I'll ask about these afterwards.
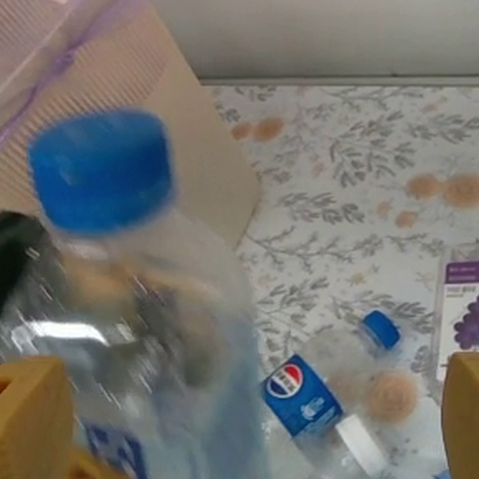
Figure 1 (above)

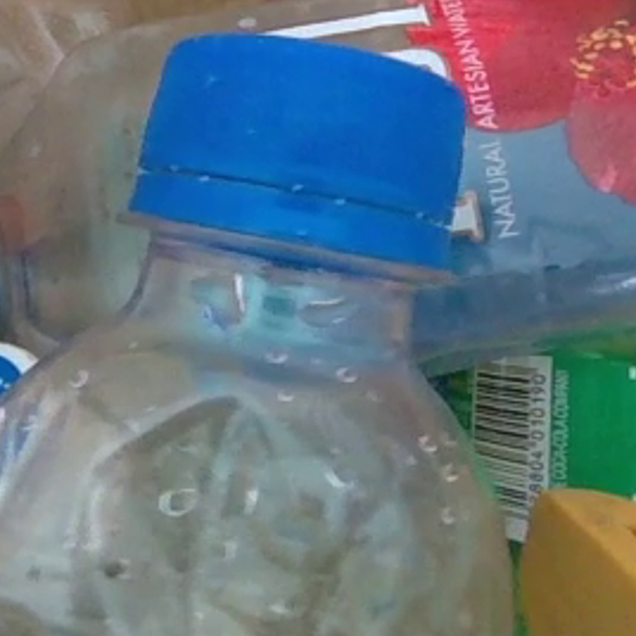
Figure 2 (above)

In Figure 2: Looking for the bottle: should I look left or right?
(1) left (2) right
1

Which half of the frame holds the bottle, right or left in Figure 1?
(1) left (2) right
1

